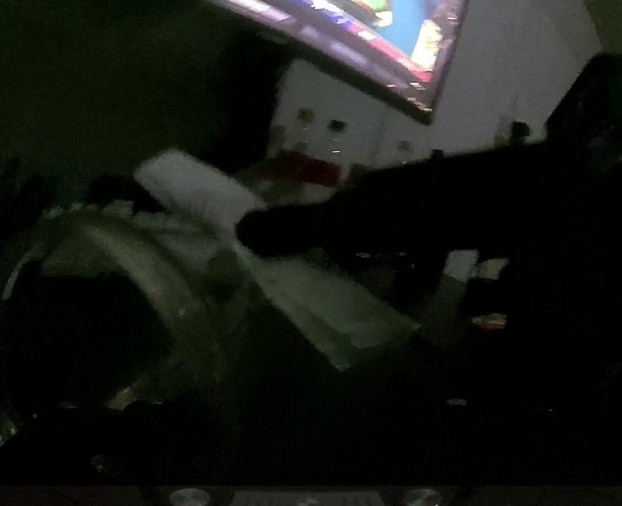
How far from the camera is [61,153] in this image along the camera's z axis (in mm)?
432

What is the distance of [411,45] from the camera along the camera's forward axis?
489 mm

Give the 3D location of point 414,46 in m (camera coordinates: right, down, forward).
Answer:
(0.144, -0.290, 0.491)

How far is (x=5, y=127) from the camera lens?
384mm

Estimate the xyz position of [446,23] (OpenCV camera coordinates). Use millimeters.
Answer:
(205, -351, 508)

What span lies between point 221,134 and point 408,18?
0.305 metres

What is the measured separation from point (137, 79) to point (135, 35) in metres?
0.062

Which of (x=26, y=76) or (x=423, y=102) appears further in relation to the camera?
(x=423, y=102)

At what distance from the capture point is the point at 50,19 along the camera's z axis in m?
0.366

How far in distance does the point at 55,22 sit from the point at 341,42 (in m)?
0.372

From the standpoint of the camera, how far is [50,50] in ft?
1.254

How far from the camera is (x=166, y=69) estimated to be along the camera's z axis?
1.514 feet

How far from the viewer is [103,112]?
0.443 m

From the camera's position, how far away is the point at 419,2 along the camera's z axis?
0.463 meters

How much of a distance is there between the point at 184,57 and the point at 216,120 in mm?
102

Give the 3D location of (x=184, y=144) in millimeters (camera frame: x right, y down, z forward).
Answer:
(-168, -147, 503)

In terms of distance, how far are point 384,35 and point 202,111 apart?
0.261 m

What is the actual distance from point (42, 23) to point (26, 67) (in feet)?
0.205

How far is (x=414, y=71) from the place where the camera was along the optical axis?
511mm
